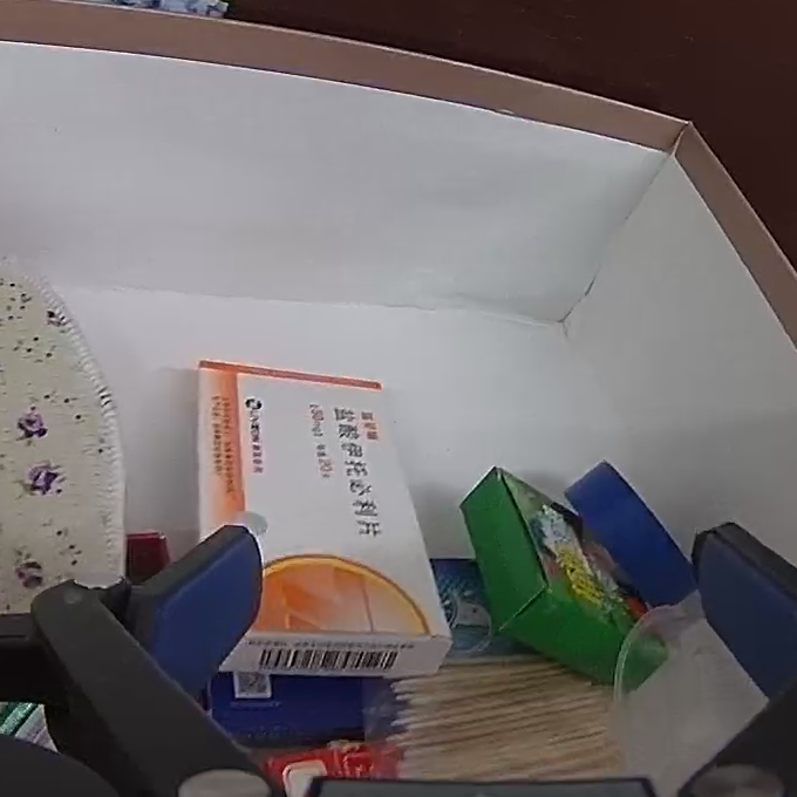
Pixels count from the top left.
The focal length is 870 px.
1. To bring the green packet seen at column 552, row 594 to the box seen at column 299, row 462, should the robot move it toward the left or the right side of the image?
Left.
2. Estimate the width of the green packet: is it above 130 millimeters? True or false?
False.
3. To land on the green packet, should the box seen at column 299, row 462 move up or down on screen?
Down.
